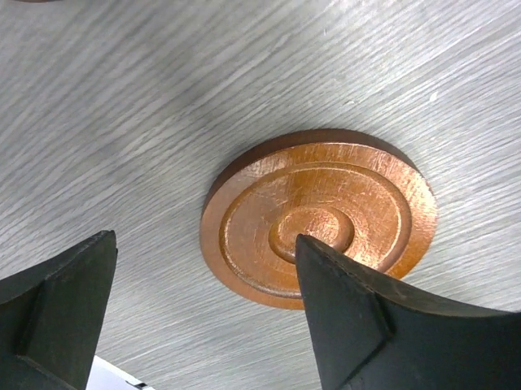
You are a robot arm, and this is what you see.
distance, fingertips to the ringed coaster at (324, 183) - 57 mm
